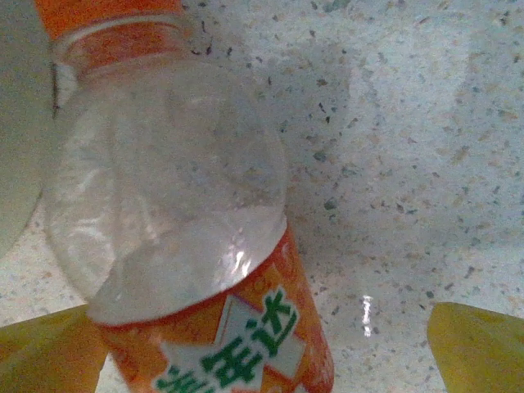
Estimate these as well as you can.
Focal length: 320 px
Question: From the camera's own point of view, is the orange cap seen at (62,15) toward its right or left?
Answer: left

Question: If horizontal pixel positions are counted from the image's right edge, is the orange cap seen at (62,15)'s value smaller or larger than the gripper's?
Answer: larger

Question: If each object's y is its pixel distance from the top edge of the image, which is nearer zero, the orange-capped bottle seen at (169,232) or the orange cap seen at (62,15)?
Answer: the orange cap

